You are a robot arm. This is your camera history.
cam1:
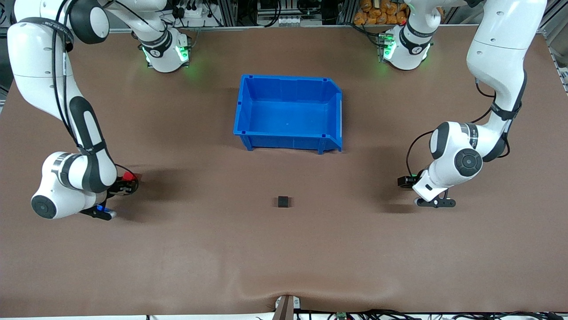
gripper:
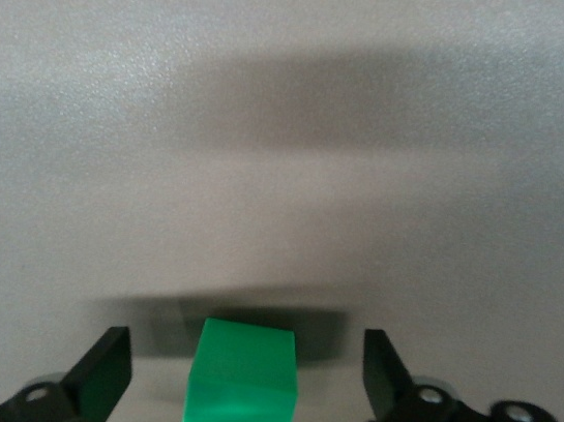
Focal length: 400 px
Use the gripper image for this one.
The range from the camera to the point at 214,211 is 5.6 inches.
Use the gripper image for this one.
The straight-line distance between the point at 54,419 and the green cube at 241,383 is 2.1 inches.
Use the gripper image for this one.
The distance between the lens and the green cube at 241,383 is 5.0 inches.
